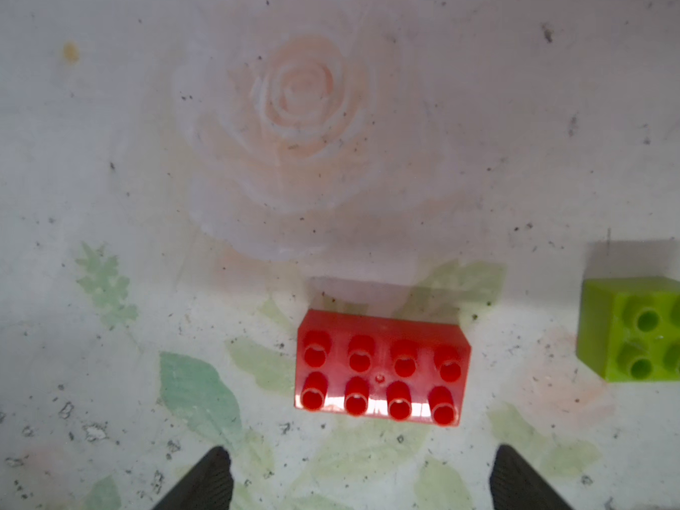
Suppose the picture is spun 180°: on which side of the long red brick at pixel <380, 368> does the lime brick at pixel <644, 329> land, right or left?
Left.

If image x increased to the left instead, would the x of the lime brick at pixel <644, 329> minus the x of the long red brick at pixel <380, 368> be positive or negative?
Negative.

